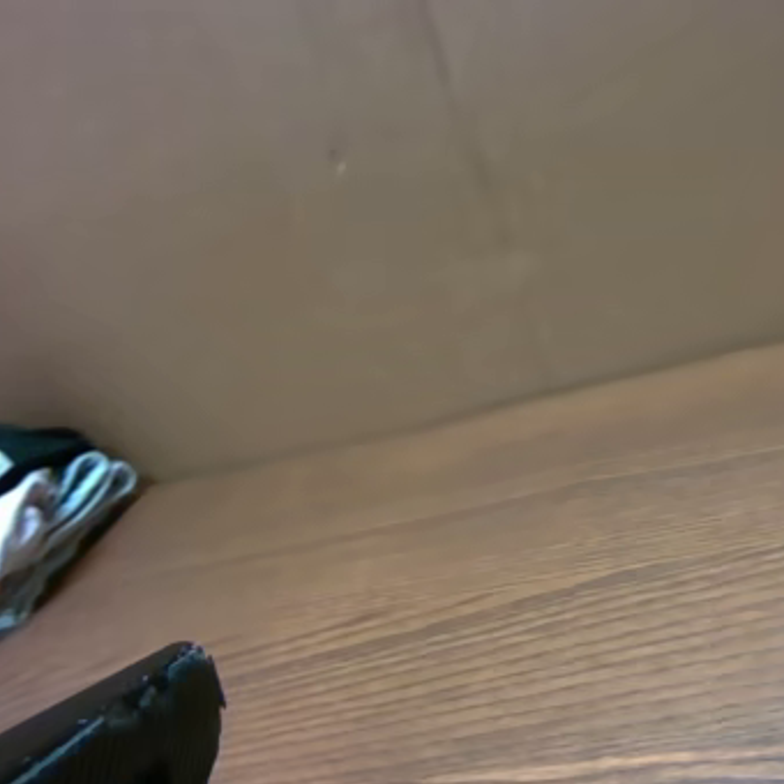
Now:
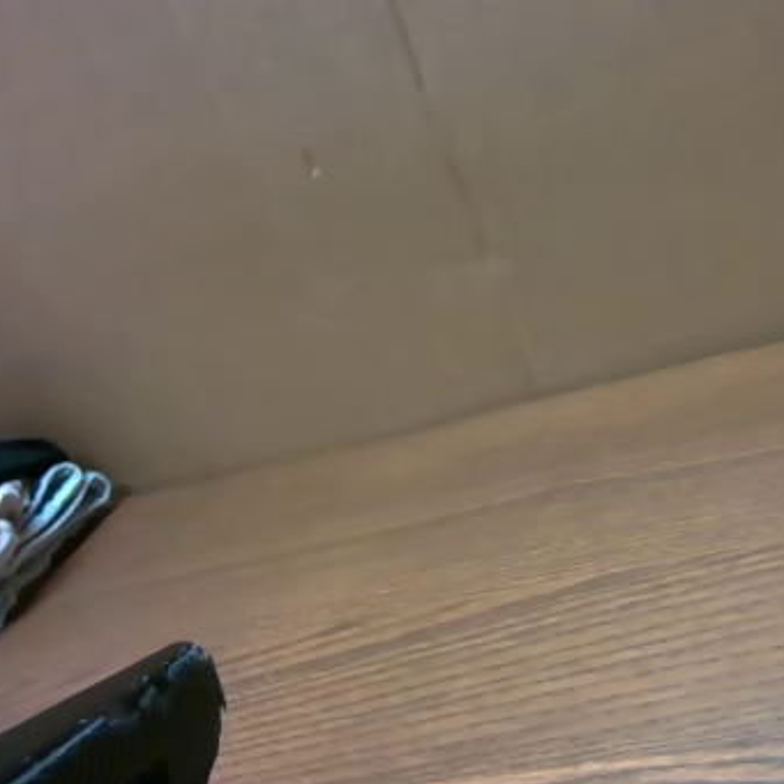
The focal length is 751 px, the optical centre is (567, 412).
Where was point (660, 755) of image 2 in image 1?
[680, 751]
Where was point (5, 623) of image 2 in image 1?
[34, 609]
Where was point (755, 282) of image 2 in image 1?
[778, 278]
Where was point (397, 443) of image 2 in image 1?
[418, 437]
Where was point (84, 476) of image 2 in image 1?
[110, 465]
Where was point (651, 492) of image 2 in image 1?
[672, 488]
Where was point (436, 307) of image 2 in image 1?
[458, 302]
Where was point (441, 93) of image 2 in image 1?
[465, 87]
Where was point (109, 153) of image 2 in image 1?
[137, 146]
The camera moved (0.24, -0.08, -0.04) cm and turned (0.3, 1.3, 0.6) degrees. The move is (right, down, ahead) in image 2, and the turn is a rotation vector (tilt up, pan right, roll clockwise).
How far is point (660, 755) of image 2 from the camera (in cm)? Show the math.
Match in image 1: (680, 751)
Lens distortion: small
Corrected for the turn = (680, 751) rotated by (-0.3, -1.3, -0.6) degrees = (666, 754)
Parallax in x = 666 - 660 = 6 px, too small to triangulate
Depth ≈ 30.1 cm
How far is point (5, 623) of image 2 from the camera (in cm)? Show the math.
Match in image 1: (34, 609)
Lens distortion: too large to triangulate
Depth ≈ 57.1 cm
